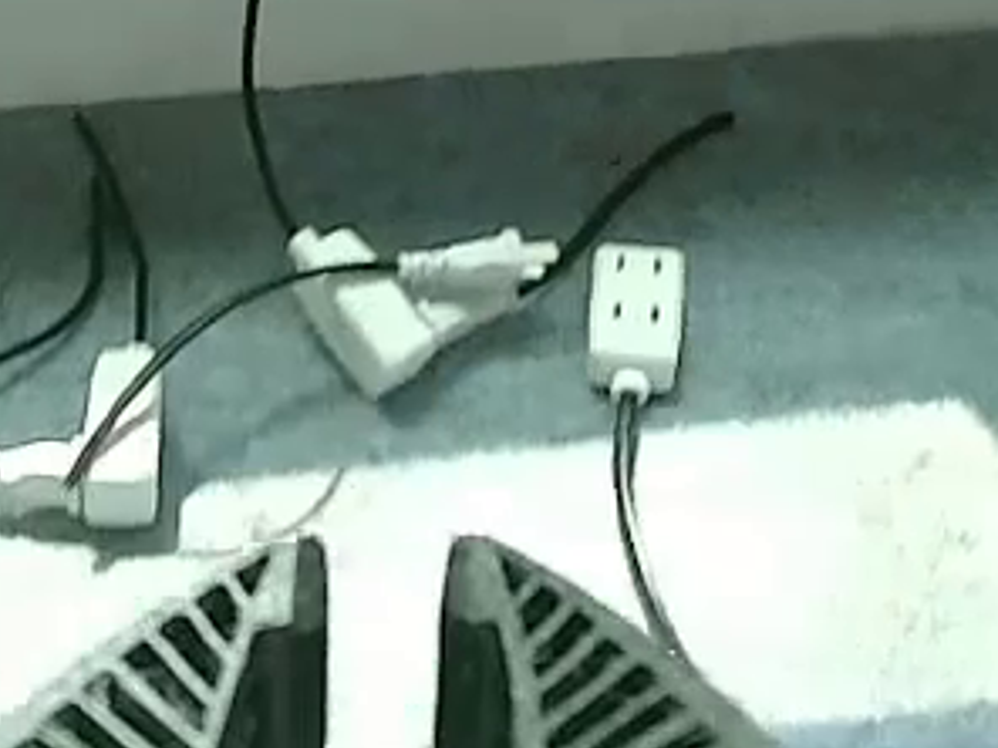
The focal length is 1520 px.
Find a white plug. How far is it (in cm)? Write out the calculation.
Position in the image: (642, 281)
Opposite edges: (588, 320), (682, 320)
Size in pixels = 682 - 588 = 94 px
Actual size: about 3.0 cm
Distance = focal length * actual size / size in pixels = 1520 * 3.0 / 94 = 48.5 cm
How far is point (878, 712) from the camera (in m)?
0.41
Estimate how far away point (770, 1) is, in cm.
59.2
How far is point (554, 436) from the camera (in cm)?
47.3
